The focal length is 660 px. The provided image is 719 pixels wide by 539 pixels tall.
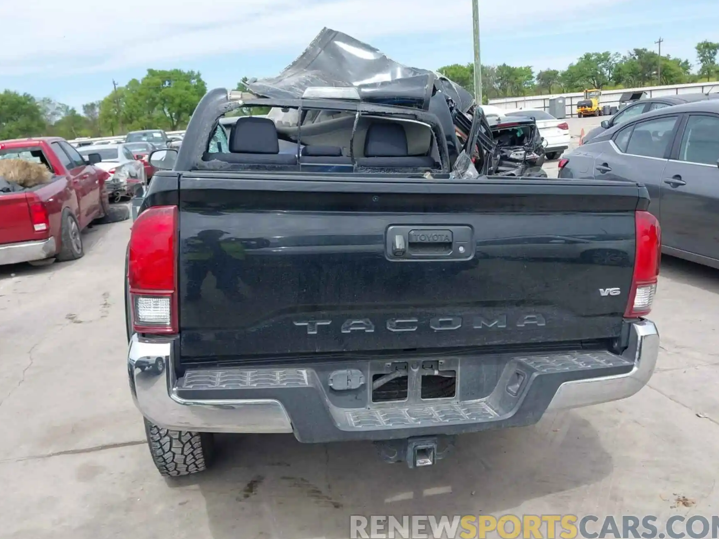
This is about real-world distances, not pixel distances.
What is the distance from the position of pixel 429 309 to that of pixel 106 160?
14.5 m

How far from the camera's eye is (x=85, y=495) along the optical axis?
3334mm

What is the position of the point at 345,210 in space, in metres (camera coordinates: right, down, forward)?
(-0.06, -0.23, 2.56)

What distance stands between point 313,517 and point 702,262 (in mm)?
4763

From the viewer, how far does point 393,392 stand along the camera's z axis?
2.81 meters

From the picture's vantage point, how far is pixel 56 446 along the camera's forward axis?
3850 mm

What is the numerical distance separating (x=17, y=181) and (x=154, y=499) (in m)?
6.45

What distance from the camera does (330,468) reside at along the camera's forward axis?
11.6ft

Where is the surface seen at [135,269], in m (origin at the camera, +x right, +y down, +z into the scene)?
(-0.83, 0.00, 2.45)

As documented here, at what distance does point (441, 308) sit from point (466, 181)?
52 cm

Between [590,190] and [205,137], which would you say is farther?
[205,137]

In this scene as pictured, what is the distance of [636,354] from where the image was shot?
2.87 m

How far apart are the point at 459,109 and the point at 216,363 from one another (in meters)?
4.05

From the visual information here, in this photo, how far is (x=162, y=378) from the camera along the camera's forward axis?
249cm

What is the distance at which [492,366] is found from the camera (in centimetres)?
285

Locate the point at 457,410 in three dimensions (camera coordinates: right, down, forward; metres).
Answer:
(0.41, 0.59, 2.78)

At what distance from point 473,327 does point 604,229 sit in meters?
0.69

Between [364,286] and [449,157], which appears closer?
[364,286]

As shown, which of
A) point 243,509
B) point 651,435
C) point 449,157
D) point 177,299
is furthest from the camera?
point 449,157

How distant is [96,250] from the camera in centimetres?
969

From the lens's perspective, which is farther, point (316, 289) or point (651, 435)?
point (651, 435)

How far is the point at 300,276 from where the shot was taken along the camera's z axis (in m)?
2.53

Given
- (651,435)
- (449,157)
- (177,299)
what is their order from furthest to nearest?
(449,157)
(651,435)
(177,299)
